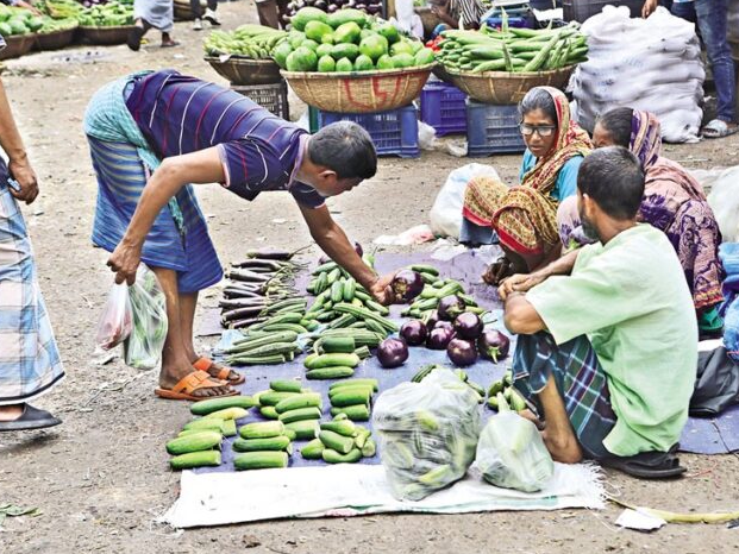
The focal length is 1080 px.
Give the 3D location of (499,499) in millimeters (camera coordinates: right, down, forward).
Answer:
(469, 807, 3889)

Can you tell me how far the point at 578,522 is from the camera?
12.4 feet

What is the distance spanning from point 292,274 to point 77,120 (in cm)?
609

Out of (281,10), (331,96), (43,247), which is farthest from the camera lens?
(281,10)

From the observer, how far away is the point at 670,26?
905 cm

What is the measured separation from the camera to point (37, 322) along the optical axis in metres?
4.59

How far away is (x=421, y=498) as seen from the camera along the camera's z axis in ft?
12.8

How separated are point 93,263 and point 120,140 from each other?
250 centimetres

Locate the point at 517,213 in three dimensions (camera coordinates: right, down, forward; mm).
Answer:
(798, -344, 5809)

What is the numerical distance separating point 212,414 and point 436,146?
567 centimetres

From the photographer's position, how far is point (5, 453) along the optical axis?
15.0 feet

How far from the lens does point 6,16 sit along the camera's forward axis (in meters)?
15.5

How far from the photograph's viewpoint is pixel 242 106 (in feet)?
15.0

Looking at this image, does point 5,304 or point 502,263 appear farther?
point 502,263

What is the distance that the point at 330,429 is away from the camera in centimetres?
439

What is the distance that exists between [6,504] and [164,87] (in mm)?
1863

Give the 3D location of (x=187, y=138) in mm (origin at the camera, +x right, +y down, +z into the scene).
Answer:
(-787, -599, 4660)

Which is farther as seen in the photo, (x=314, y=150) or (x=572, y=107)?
(x=572, y=107)

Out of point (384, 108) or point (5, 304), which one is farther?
point (384, 108)

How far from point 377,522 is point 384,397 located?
0.45 meters

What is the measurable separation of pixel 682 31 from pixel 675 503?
20.0ft

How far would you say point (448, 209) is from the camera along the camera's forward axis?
7160 millimetres

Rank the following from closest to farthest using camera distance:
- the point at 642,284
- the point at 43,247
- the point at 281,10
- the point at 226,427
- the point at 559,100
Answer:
the point at 642,284
the point at 226,427
the point at 559,100
the point at 43,247
the point at 281,10
